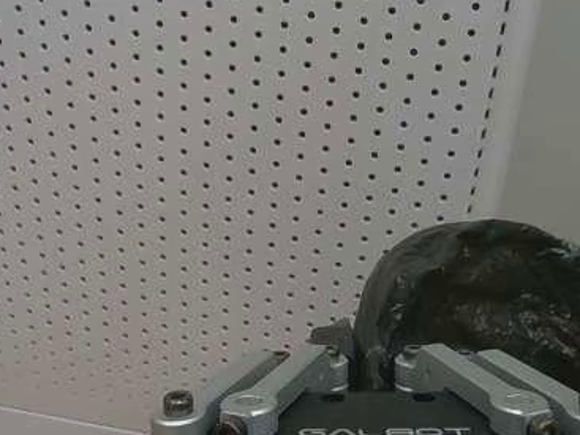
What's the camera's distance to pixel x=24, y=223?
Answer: Close to 49.2cm.
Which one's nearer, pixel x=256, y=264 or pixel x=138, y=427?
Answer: I'd say pixel x=256, y=264.
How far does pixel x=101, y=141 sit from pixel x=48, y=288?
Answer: They're about 14.1cm apart.
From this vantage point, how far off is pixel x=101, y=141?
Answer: 44.9cm.
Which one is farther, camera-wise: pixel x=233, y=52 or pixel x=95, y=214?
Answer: pixel x=95, y=214
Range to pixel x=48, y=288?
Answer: Its depth is about 51.2cm.
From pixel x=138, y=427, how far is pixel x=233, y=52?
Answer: Just about 34.0cm.
